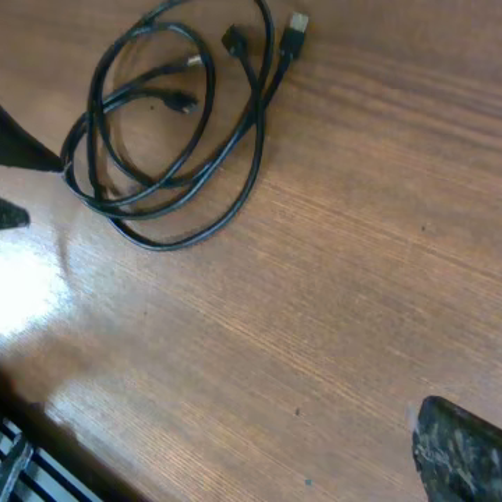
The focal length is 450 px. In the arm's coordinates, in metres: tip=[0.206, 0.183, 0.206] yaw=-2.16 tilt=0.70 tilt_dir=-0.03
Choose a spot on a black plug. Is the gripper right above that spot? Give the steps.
Black plug: pixel (294, 32)
Spot straight below the gripper: (340, 351)
Error right in the picture ≈ -0.021 m
Error up in the picture ≈ 0.223 m
Picture right, in the arm's axes = (cos(yaw), sin(yaw)) = (cos(-2.16), sin(-2.16)) = (-0.556, -0.831)
Picture up, in the arm's axes = (-sin(yaw), cos(yaw)) = (0.831, -0.556)
Move = error right × picture right + error up × picture up = -0.021 × (-0.556, -0.831) + 0.223 × (0.831, -0.556) = (0.197, -0.107) m
New position = tip + move = (0.206, 0.183) + (0.197, -0.107) = (0.403, 0.076) m
Distance to move = √(0.197² + (-0.107)²) = 0.224 m
Lined up (within 0.02 m)? 0.224 ≥ 0.02, so no
